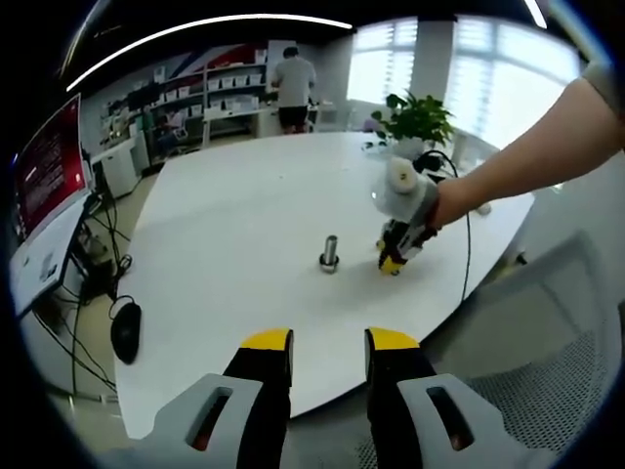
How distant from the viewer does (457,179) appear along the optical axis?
9.58 inches

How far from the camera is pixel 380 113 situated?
35.27 inches

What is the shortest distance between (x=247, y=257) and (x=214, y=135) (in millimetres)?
4792

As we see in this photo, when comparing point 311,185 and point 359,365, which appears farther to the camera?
point 311,185

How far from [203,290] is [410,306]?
350mm

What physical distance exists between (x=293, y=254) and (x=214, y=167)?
1.916 feet

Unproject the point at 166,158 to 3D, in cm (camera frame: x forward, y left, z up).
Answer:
(285.5, 301.0, 151.3)

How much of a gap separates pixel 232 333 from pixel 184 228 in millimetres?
311

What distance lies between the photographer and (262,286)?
0.323 metres

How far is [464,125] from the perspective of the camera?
1814mm

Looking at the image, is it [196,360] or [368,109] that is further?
[368,109]

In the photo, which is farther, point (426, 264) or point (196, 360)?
point (426, 264)

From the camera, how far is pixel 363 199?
1.843 ft

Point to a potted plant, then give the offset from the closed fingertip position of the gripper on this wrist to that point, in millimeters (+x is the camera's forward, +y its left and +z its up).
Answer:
(416, 119), offset (649, -421, 597)

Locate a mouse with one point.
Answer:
(125, 332)

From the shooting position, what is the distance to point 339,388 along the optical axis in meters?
0.211

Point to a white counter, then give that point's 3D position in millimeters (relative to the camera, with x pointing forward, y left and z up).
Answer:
(226, 205), at (496, 261, 87)

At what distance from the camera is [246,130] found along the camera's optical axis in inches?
158.06

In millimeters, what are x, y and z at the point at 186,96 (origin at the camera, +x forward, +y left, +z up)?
(3050, 3161, 3228)

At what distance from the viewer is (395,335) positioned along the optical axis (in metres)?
0.089
